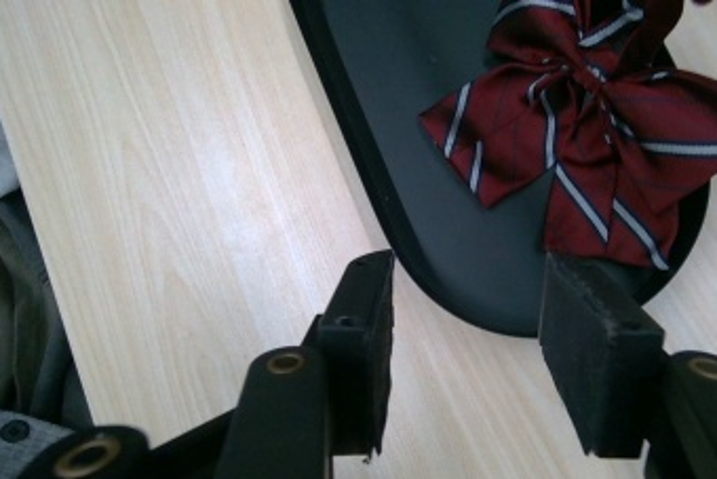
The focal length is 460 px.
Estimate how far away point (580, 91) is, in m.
0.210
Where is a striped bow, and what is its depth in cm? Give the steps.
Position in the image: (589, 117)
Edges: (489, 37), (700, 185)
Size in the image = sqrt((700 - 489)^2 + (185 - 37)^2) = 258 px
Real size ≈ 12.4 cm
Distance = focal length * real size / size in the image = 460 * 12.4 / 258 = 22.1 cm
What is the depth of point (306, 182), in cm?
25.5
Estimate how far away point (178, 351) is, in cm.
25.3
